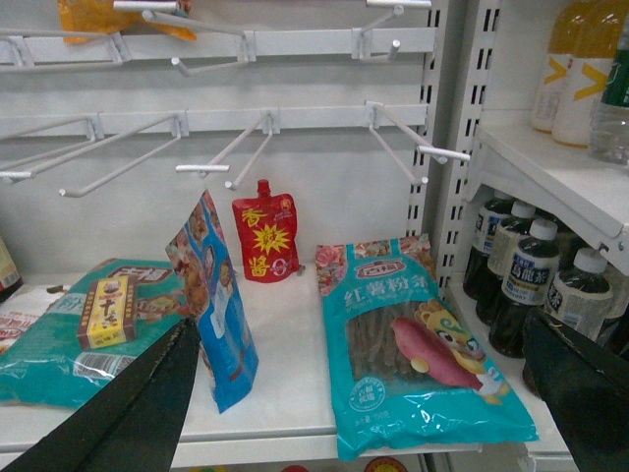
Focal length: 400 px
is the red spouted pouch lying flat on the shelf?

No, it's standing upright against the back panel.

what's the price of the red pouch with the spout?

can't tell from the photo

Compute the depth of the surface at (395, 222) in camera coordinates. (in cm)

70.1 centimeters

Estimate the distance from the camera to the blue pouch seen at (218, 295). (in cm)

42.7 centimeters

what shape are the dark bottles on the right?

cylindrical with narrower necks

